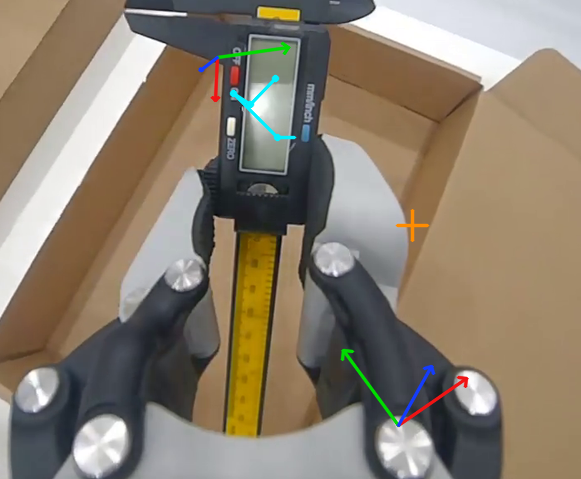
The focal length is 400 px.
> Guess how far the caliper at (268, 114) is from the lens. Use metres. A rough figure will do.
0.12 m
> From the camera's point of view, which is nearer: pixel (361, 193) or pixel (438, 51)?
Pixel (361, 193)
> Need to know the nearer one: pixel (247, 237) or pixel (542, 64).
Pixel (247, 237)
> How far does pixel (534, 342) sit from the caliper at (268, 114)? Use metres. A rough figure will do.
0.24 m
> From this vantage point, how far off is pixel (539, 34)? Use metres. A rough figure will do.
1.25 m
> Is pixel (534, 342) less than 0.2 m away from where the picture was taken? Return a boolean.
False
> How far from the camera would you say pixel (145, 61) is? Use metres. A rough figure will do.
0.33 m
